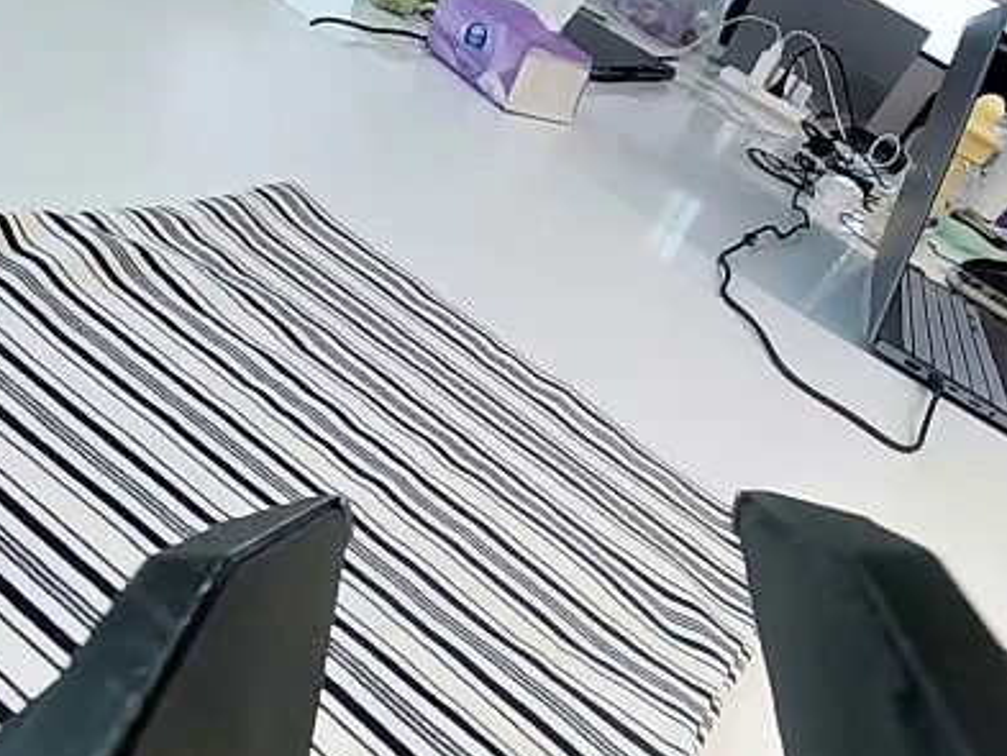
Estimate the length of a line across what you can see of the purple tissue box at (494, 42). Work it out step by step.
Real size ~ 14.2 cm
Edges: (442, 2), (575, 105)
Size in the image = sqrt((575 - 442)**2 + (105 - 2)**2) = 168 px
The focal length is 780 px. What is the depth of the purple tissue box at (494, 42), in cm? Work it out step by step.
Distance from the camera = focal length * real size / size in the image = 780 * 14.2 / 168 = 65.9 cm
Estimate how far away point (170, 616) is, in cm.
6.6
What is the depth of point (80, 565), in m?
0.200
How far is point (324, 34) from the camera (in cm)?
59.2
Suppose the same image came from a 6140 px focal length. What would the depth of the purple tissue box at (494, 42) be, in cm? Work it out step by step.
Distance from the camera = focal length * real size / size in the image = 6140 * 14.2 / 168 = 519.0 cm
